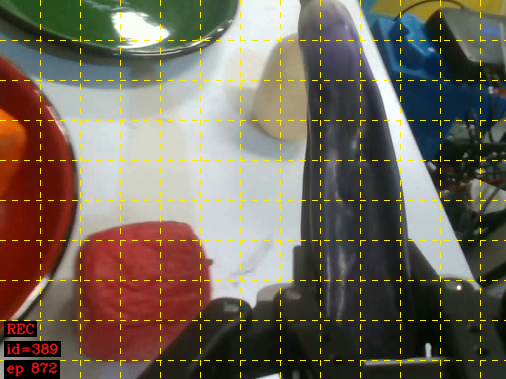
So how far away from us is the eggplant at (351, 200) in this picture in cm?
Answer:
17
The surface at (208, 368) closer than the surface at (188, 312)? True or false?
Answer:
True.
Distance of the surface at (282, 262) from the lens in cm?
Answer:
37
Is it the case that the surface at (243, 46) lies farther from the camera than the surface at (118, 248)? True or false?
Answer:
True.
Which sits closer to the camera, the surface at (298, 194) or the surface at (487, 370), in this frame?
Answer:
surface at (487, 370)
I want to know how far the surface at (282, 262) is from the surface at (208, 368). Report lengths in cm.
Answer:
25
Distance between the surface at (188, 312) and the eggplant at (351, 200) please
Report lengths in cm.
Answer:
12
